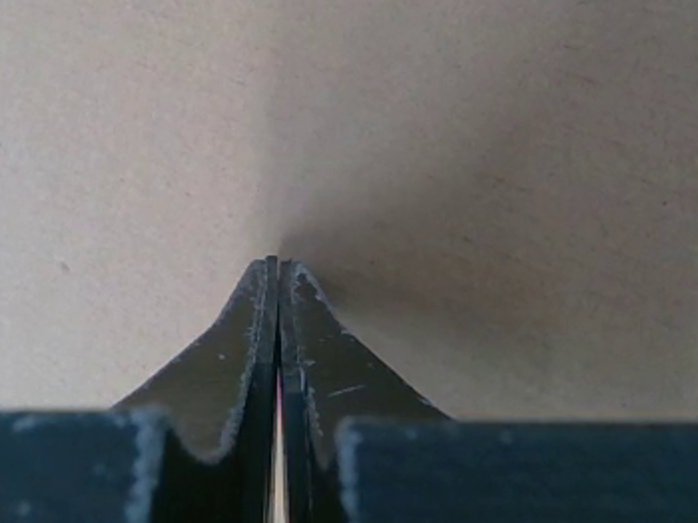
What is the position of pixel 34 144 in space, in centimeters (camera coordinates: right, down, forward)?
(-8.0, -3.0, 19.2)

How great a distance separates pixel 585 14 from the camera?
122 mm

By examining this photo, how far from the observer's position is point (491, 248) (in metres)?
0.141

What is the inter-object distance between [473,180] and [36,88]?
0.114 meters

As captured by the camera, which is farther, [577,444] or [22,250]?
[22,250]

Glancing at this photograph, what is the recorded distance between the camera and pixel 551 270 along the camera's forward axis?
0.137 m

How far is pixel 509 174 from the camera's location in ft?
0.446

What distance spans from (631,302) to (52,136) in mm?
138

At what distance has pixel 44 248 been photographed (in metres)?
0.201

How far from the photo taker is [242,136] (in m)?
0.161

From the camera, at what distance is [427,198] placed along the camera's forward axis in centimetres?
14.4

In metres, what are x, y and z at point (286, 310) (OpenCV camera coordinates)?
(-0.010, 0.007, 0.117)

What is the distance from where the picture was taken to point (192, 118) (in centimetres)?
16.6

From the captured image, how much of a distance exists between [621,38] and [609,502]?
10.2 centimetres

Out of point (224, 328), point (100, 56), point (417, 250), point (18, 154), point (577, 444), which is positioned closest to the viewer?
point (577, 444)

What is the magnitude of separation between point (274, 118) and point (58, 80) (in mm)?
63

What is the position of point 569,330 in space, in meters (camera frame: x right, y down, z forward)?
(0.037, 0.011, 0.138)

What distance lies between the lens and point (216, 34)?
157mm

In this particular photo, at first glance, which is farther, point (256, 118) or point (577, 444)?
point (256, 118)

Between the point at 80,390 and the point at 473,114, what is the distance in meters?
0.132

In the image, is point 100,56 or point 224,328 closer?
point 224,328

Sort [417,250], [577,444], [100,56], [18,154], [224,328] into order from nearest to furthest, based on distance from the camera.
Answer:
[577,444] → [224,328] → [417,250] → [100,56] → [18,154]
